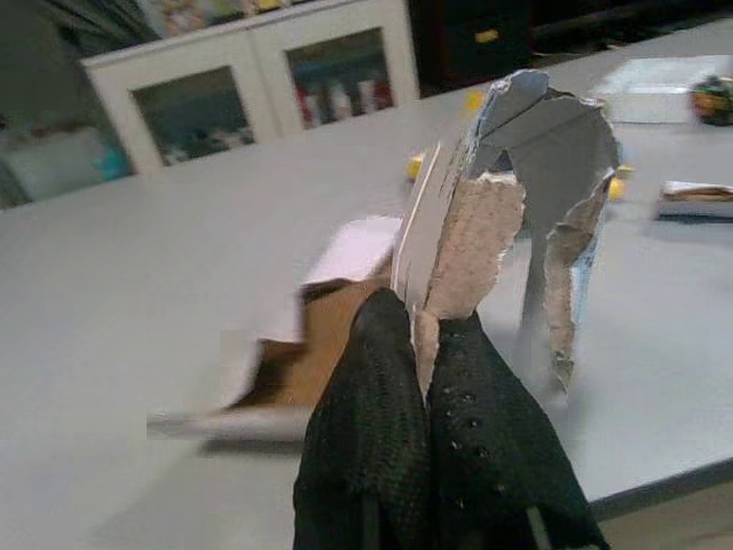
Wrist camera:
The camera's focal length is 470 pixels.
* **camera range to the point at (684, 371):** 9in
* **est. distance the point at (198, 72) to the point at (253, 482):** 41in
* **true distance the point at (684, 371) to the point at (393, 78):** 41in
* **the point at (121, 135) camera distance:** 41in
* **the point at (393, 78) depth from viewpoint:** 44in
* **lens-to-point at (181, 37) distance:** 39in
